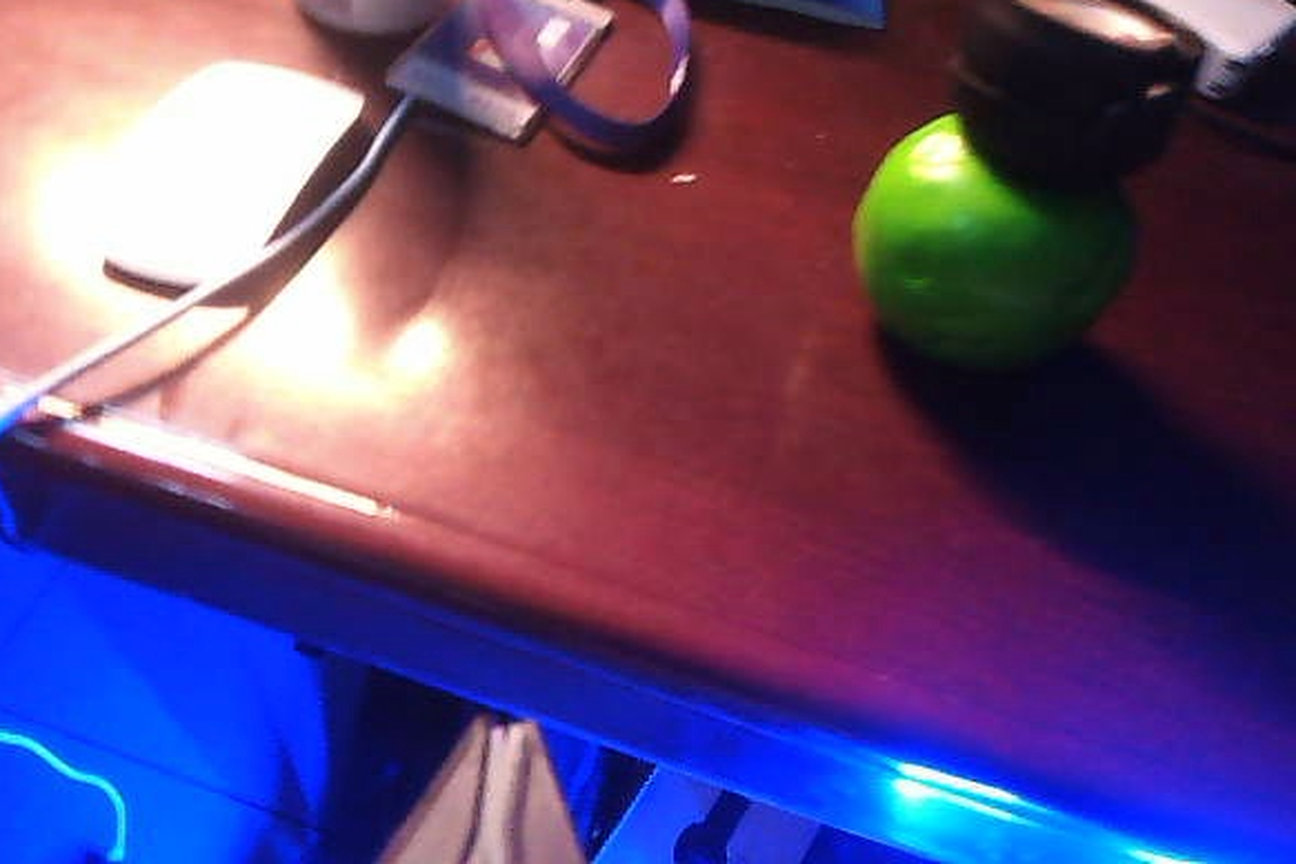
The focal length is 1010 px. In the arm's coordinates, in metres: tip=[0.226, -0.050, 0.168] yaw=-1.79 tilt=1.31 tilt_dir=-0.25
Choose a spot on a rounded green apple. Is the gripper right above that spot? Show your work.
Rounded green apple: pixel (988, 269)
Spot straight below the gripper: below the picture
Offset right in the picture ≈ 0.128 m
Offset up in the picture ≈ 0.182 m
Picture right, in the arm's axes = (cos(yaw), sin(yaw)) = (cos(-1.79), sin(-1.79)) = (-0.217, -0.976)
Picture up, in the arm's axes = (-sin(yaw), cos(yaw)) = (0.976, -0.217)
Move = offset right × picture right + offset up × picture up = 0.128 × (-0.217, -0.976) + 0.182 × (0.976, -0.217) = (0.150, -0.164) m
Target = tip + move = (0.226, -0.050) + (0.150, -0.164) = (0.376, -0.214) m
Length of the move = √(0.150² + (-0.164)²) = 0.222 m
Lined up (within 0.02 m)? 0.222 ≥ 0.02, so no
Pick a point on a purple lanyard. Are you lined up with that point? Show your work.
Purple lanyard: pixel (601, 132)
Spot straight below the gripper: below the picture
Offset right in the picture ≈ 0.019 m
Offset up in the picture ≈ 0.288 m
Picture right, in the arm's axes = (cos(yaw), sin(yaw)) = (cos(-1.79), sin(-1.79)) = (-0.217, -0.976)
Picture up, in the arm's axes = (-sin(yaw), cos(yaw)) = (0.976, -0.217)
Move = offset right × picture right + offset up × picture up = 0.019 × (-0.217, -0.976) + 0.288 × (0.976, -0.217) = (0.277, -0.081) m
Target = tip + move = (0.226, -0.050) + (0.277, -0.081) = (0.503, -0.131) m
Length of the move = √(0.277² + (-0.081)²) = 0.289 m
Lined up (within 0.02 m)? 0.289 ≥ 0.02, so no
